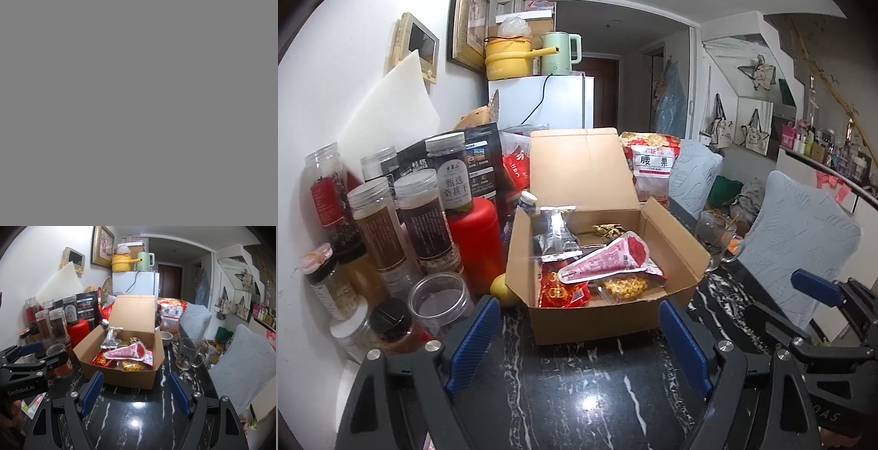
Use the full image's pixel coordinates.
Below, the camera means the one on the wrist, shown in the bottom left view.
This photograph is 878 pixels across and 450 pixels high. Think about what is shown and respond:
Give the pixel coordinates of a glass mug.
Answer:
[188, 353]

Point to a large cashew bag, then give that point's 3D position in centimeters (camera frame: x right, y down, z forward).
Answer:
(171, 314), at (19.3, -16.2, 54.5)

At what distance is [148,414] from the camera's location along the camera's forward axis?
0.240m

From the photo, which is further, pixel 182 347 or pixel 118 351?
pixel 118 351

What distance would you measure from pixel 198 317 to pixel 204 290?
156.4 cm

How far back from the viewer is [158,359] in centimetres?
29.7

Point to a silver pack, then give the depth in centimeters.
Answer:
(111, 338), 41.9 centimeters

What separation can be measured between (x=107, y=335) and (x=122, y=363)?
0.435 ft

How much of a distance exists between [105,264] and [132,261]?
276mm

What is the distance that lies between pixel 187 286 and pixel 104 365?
12.063ft

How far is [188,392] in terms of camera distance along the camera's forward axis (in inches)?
3.10

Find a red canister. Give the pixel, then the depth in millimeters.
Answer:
(78, 331), 383 millimeters

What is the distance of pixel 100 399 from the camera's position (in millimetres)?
277

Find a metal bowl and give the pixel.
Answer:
(165,337)

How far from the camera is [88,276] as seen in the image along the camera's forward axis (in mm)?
682

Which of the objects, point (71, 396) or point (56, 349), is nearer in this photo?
point (71, 396)

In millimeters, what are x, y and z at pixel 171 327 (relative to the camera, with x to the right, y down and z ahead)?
(198, -88, 566)

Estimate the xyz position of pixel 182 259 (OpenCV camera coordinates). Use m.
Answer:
(1.367, -2.477, 2.156)

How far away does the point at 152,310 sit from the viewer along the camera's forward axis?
52.1 cm

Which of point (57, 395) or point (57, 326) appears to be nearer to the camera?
point (57, 395)

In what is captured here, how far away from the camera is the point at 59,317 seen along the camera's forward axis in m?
0.296

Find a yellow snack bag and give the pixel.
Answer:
[132,368]

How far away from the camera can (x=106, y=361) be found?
391mm
